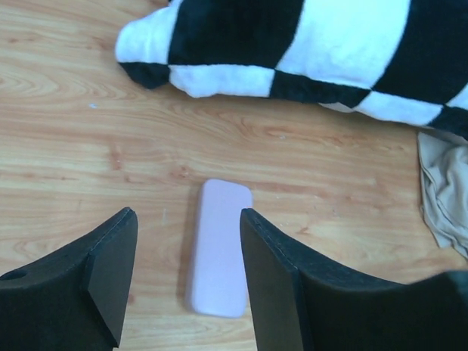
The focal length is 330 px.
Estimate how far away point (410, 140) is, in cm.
61.7
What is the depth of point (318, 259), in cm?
8.7
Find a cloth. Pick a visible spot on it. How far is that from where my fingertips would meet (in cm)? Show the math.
Where the fingertips would meet: pixel (187, 213), depth ≈ 14.9 cm
Cloth: pixel (462, 172), depth ≈ 54.8 cm
Forward = object depth - fingertip depth = 54.8 - 14.9 = 39.9 cm
Right of the fingertips ≈ 46.6 cm
Down from the fingertips ≈ -1.9 cm
Total distance = sqrt(forward^2 + right^2 + down^2) = sqrt(39.9^2 + 46.6^2 + (-1.9)^2) = 61.4 cm
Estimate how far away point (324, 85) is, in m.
0.441
